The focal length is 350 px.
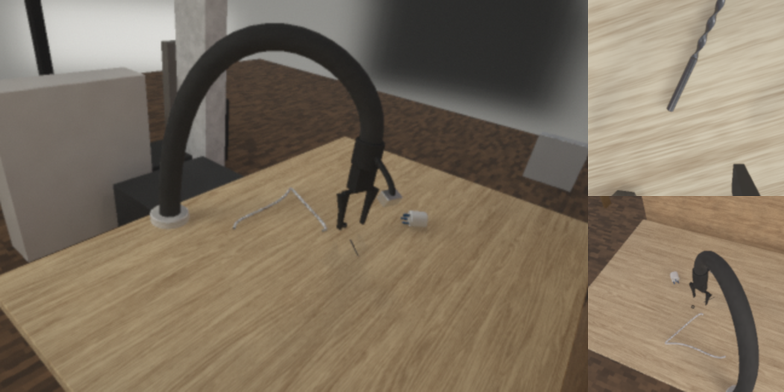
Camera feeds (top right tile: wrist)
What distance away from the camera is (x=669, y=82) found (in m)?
0.160

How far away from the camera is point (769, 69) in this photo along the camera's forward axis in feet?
0.530

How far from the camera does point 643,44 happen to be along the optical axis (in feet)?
0.497

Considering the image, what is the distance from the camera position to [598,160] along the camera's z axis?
17.6cm

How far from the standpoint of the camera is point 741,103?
0.168 meters

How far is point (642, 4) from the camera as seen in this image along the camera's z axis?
14.4 cm

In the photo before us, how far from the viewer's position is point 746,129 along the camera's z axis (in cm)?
17.5

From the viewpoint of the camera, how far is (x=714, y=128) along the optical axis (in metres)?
0.173

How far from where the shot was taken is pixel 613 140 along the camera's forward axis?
0.562 feet
